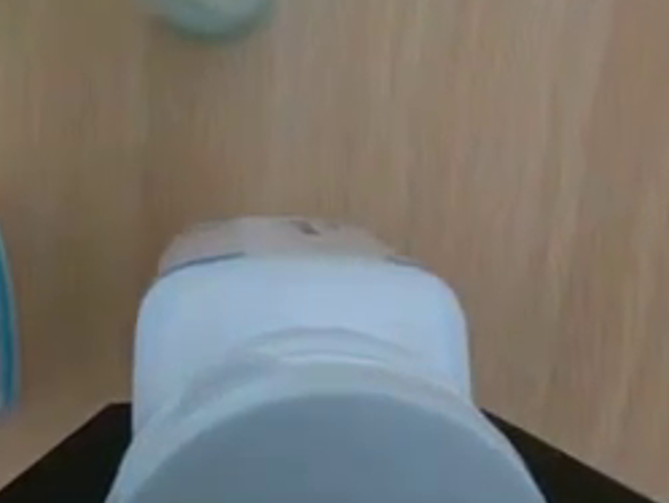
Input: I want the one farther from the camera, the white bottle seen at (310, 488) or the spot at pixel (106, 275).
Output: spot at pixel (106, 275)
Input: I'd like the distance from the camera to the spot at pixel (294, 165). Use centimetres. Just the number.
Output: 16.1
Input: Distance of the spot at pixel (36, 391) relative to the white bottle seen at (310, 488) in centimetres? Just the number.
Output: 11.2
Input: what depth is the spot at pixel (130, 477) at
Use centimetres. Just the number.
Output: 6.8
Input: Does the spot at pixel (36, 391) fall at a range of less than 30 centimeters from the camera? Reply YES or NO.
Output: YES
